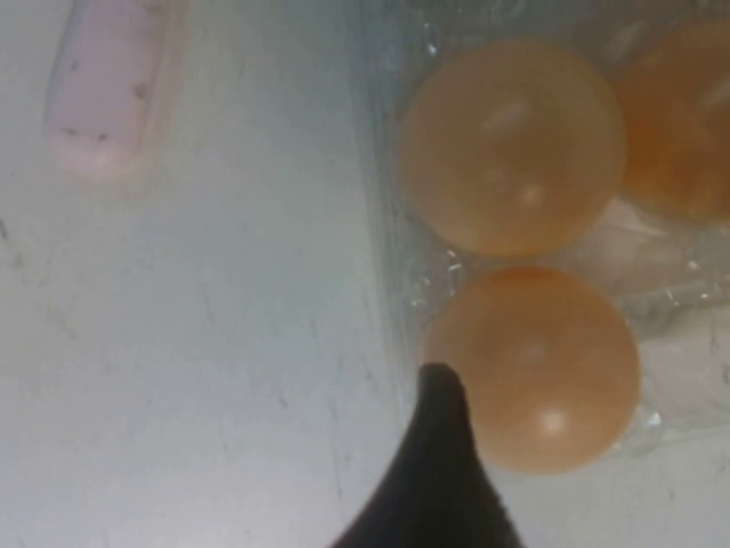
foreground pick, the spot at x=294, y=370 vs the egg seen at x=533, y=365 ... the egg seen at x=533, y=365
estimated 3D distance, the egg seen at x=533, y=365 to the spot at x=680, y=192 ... 5.3 centimeters
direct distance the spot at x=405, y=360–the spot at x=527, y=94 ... 8.1 centimeters
